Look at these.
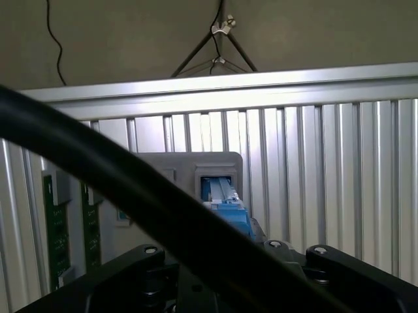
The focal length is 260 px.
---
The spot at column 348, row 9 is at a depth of 109.7 centimeters.
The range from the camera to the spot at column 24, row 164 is 28.0 centimeters.
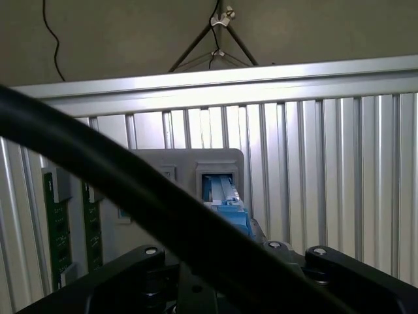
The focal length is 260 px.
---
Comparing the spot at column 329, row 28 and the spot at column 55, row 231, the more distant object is the spot at column 329, row 28.
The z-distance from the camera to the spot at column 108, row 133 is 27.6 centimeters.
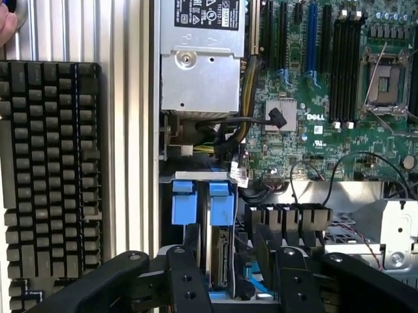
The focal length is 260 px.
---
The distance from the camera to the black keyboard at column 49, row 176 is 33.1 centimeters.
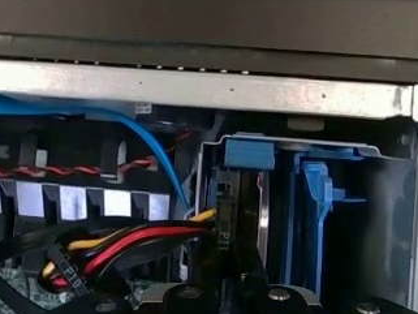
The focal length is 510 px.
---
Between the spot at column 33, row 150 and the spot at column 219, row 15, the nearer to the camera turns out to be the spot at column 219, row 15.
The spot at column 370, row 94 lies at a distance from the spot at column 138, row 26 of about 7.4 centimeters.
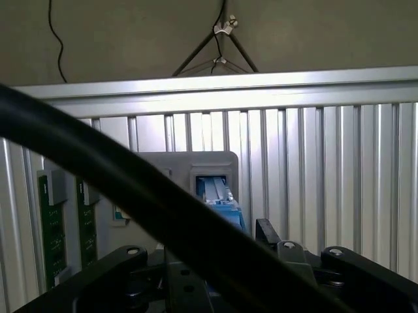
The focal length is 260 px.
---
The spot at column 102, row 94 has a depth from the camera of 27.3 centimeters.
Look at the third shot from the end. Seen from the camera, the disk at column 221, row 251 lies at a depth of 23.6 centimeters.
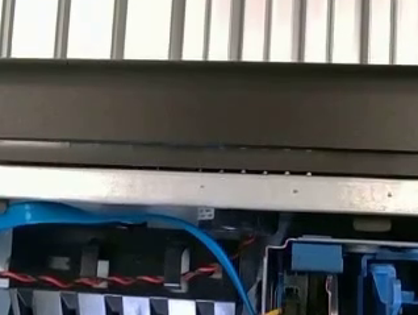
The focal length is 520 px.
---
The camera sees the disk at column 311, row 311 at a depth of 16.6 centimeters.
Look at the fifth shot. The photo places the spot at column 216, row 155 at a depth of 27.0 centimeters.
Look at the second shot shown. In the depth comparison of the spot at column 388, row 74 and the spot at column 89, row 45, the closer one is the spot at column 388, row 74.
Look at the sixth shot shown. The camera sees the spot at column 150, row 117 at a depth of 16.4 centimeters.
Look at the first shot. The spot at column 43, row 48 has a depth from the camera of 109.0 centimeters.
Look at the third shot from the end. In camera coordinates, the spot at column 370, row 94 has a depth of 15.6 centimeters.
